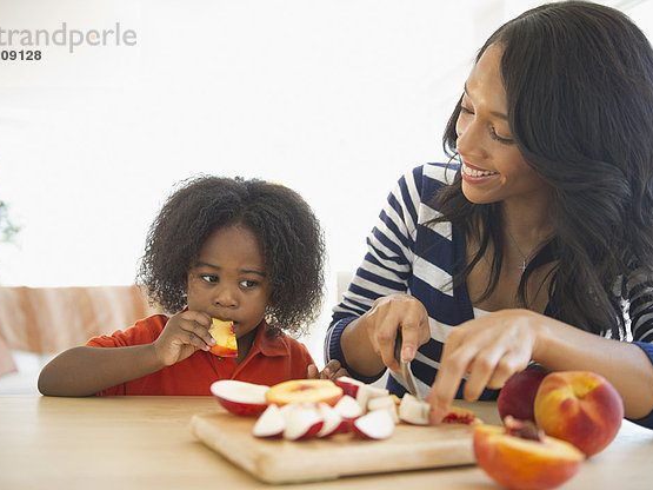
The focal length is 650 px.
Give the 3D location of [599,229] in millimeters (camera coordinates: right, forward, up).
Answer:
(491, 1182, 29)

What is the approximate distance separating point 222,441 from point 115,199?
7666 mm

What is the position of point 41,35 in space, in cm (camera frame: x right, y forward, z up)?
(-244, 556, 179)

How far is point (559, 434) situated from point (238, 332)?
0.88 meters

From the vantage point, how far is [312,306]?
1796 millimetres

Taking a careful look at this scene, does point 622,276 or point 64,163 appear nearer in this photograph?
point 622,276

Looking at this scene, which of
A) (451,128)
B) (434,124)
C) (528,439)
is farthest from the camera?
(434,124)

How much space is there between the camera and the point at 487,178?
1220 mm

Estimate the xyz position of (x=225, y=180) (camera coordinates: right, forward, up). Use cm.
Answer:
(-27, 175, 17)

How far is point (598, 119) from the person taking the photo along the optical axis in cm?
114

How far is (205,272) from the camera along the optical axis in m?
1.50

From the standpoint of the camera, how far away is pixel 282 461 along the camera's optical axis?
2.20 ft

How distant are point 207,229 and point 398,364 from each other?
0.65 meters

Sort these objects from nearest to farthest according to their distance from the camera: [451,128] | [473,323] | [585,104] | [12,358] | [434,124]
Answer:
[473,323] < [585,104] < [451,128] < [12,358] < [434,124]

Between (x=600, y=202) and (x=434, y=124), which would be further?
(x=434, y=124)

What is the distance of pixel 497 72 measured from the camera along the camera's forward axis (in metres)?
1.18

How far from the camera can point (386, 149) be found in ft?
26.0

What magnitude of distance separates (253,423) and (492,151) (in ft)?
2.13

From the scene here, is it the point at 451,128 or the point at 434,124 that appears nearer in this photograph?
the point at 451,128

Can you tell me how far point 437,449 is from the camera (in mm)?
750

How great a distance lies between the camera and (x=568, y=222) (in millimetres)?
1206

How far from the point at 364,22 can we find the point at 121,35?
2194 millimetres

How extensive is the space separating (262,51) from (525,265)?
5560 mm
